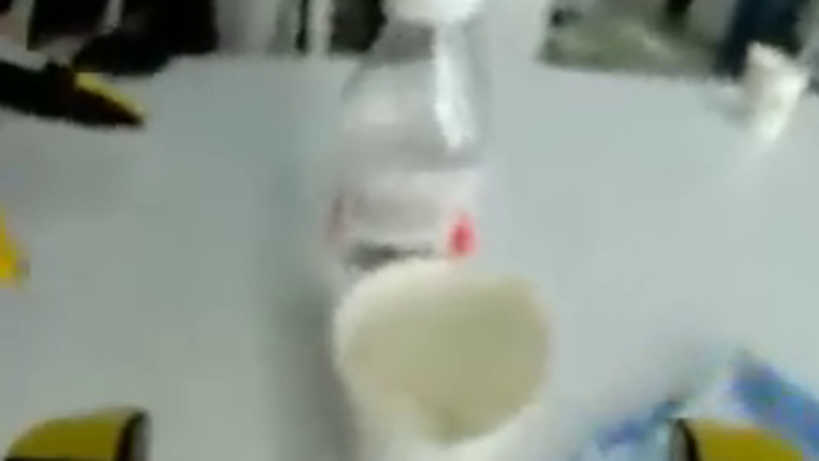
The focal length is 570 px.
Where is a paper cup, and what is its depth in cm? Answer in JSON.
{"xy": [440, 346], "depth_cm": 20.5}
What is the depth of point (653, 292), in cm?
31.1
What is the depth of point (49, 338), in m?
0.232
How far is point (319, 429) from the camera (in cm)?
21.8
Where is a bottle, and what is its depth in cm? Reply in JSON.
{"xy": [410, 160], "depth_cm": 18.6}
